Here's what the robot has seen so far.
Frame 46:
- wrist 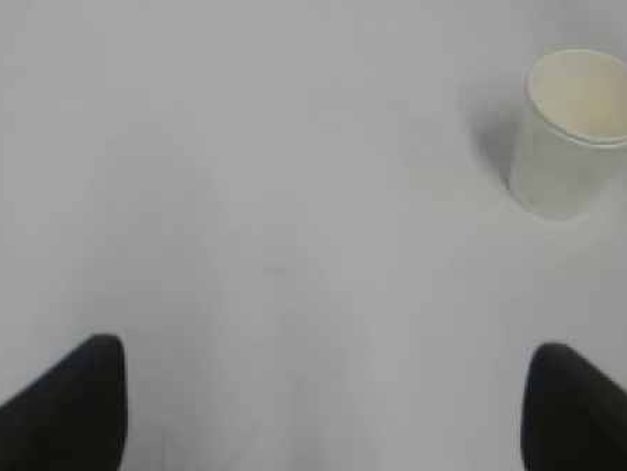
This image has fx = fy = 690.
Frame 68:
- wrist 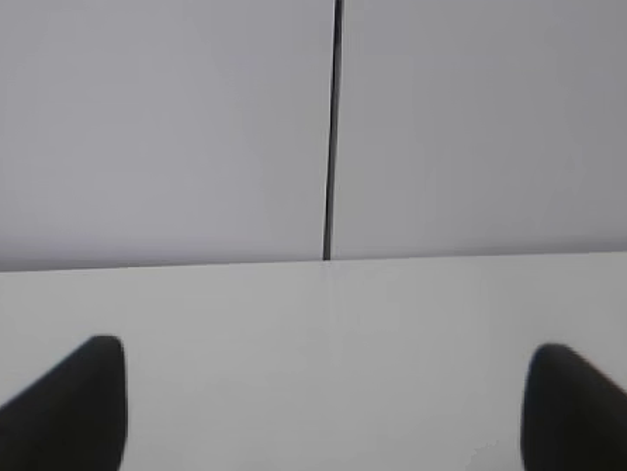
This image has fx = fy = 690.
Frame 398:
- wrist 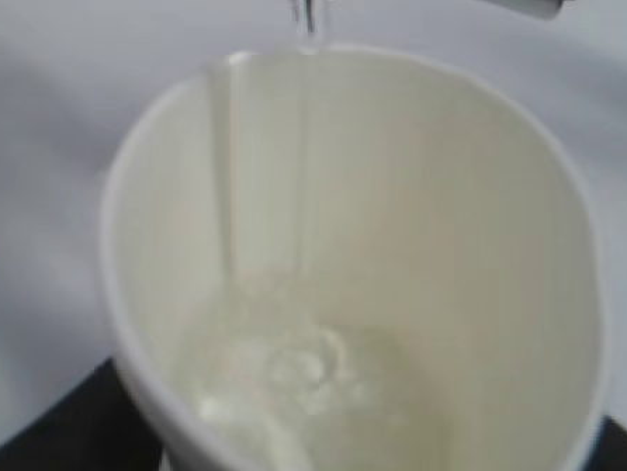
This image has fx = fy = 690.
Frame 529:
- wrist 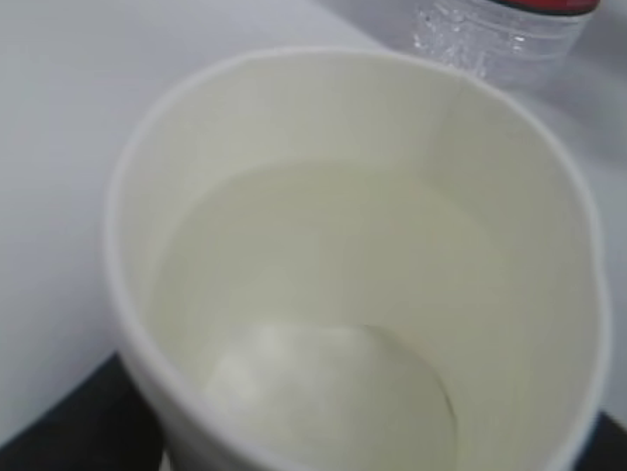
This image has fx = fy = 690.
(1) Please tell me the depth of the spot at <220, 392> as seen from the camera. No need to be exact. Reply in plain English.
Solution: Relative to the camera, the spot at <220, 392> sits at a depth of 0.14 m.
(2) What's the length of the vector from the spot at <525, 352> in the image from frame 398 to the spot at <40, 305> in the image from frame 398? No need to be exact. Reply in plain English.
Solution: The straight-line distance between the spot at <525, 352> in the image from frame 398 and the spot at <40, 305> in the image from frame 398 is 0.23 m.
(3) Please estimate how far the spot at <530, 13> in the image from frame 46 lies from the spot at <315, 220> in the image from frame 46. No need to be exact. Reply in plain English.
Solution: Between the spot at <530, 13> in the image from frame 46 and the spot at <315, 220> in the image from frame 46, the distance is 0.27 m.
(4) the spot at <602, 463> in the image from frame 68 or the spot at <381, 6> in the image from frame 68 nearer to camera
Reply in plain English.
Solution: Between the spot at <602, 463> in the image from frame 68 and the spot at <381, 6> in the image from frame 68, the one closer to the camera is the spot at <602, 463> in the image from frame 68.
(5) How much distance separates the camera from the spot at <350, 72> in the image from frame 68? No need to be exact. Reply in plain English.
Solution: The z-distance from the camera to the spot at <350, 72> in the image from frame 68 is 0.62 m.
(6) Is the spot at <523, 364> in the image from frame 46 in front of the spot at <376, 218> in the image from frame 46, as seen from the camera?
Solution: yes
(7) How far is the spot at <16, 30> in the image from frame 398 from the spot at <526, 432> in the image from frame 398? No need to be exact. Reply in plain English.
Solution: The segment joining the spot at <16, 30> in the image from frame 398 and the spot at <526, 432> in the image from frame 398 has a length of 0.43 m.
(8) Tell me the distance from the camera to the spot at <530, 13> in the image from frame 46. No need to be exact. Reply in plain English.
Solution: The depth of the spot at <530, 13> in the image from frame 46 is 0.55 m.
